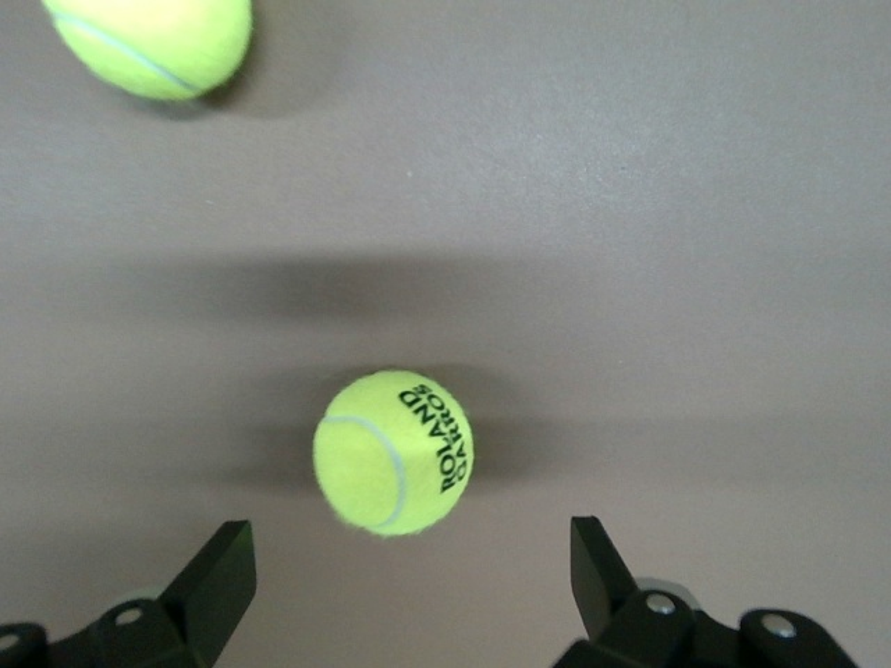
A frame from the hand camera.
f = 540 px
Q1. Approach-axis distance from fingertips to the yellow tennis ball located at (162, 49), please. Report lengths in meters. Number only.
A1. 0.038

Q2. I need to line up with the yellow tennis ball located at (162, 49). How far sideways? Report lengths in meters. Number only. Positive means right.
A2. -0.087

